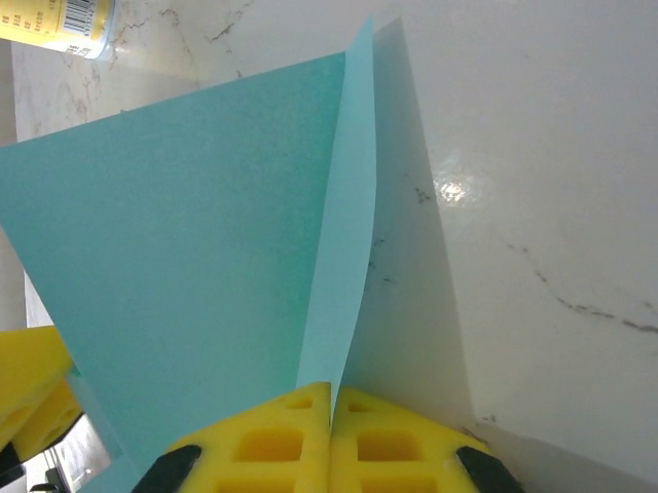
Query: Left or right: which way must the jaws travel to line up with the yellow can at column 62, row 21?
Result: left
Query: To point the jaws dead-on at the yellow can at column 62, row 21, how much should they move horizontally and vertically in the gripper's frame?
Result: 12.5 centimetres to the left; 9.1 centimetres up
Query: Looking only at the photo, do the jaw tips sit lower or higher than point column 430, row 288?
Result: lower
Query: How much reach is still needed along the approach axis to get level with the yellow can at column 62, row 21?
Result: approximately 14.1 centimetres
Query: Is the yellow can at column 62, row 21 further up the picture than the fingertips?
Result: yes
